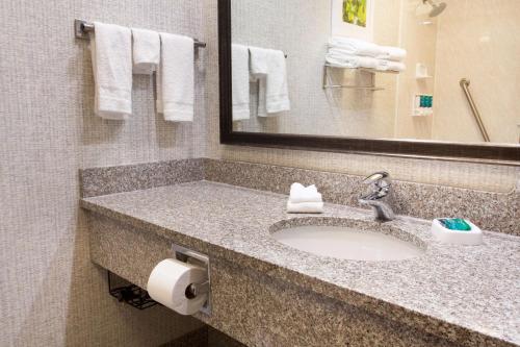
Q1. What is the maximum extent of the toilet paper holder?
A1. About 0.6 feet.

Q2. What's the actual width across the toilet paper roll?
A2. About 0.4 feet.

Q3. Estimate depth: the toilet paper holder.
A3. About 4.9 feet.

